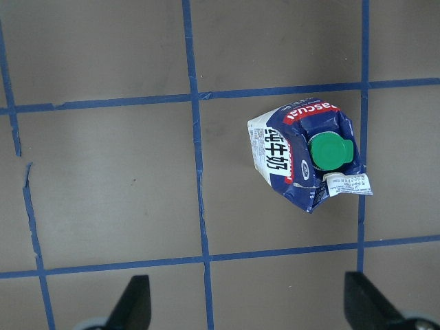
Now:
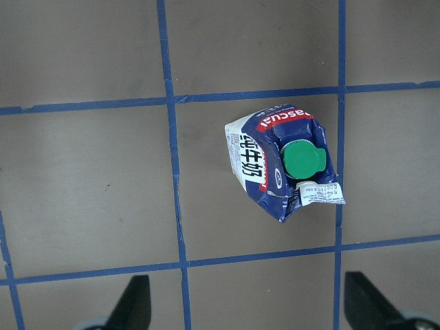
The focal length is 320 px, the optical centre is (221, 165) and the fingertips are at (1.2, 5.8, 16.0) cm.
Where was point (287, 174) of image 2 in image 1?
[314, 166]
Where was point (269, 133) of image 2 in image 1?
[296, 125]
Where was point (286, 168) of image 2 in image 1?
[313, 160]
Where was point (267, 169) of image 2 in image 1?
[293, 161]
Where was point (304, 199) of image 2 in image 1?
[331, 189]
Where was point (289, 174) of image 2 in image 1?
[316, 166]
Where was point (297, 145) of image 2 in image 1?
[324, 137]
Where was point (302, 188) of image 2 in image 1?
[329, 179]
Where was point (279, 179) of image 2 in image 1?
[306, 171]
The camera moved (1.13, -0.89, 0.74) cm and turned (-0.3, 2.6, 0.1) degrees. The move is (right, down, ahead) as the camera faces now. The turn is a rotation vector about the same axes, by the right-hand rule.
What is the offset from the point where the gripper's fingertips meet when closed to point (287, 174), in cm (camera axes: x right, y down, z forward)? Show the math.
Same point in image 1: (314, 166)
Lens distortion: small
With the camera's turn undone = (314, 166) rotated by (0.3, -2.6, -0.1) degrees = (298, 164)
Disparity in x = 298 - 287 = 11 px
Pixels from centre = 298 - 221 = 77 px
Depth = (focal length · move right - pixels from centre · move ahead) / disparity = (320 · 1.13 - 77 · 0.74) / 11 = (361.6 - 56.98) / 11 = 304.62 / 11 = 27.7 cm
Right of the camera = (x - centre x) · depth / focal length = (287 - 221) · 27.7 / 320 = 5.7 cm
Down from the camera = (y - centre y) · depth / focal length = (174 - 165) · 27.7 / 320 = 0.8 cm
From the fingertips = (right, down, depth) - fingertips = (5.7, 0.8, 27.7) - (1.2, 5.8, 16.0) = (4.5, -5.0, 11.7) cm
Between the fingers? no
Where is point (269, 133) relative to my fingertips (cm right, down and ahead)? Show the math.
Same point in image 1: (296, 125)
Lens distortion: small
With the camera's turn undone = (296, 125) rotated by (0.3, -2.6, -0.1) degrees = (281, 124)
Disparity in x = 281 - 269 = 12 px
Pixels from centre = 281 - 221 = 60 px
Depth = (focal length · move right - pixels from centre · move ahead) / disparity = (320 · 1.13 - 60 · 0.74) / 12 = (361.6 - 44.4) / 12 = 317.2 / 12 = 26.4 cm
Right of the camera = (x - centre x) · depth / focal length = (269 - 221) · 26.4 / 320 = 4.0 cm
Down from the camera = (y - centre y) · depth / focal length = (133 - 165) · 26.4 / 320 = -2.6 cm
From the fingertips = (right, down, depth) - fingertips = (4.0, -2.6, 26.4) - (1.2, 5.8, 16.0) = (2.8, -8.4, 10.4) cm
Between the fingers? no
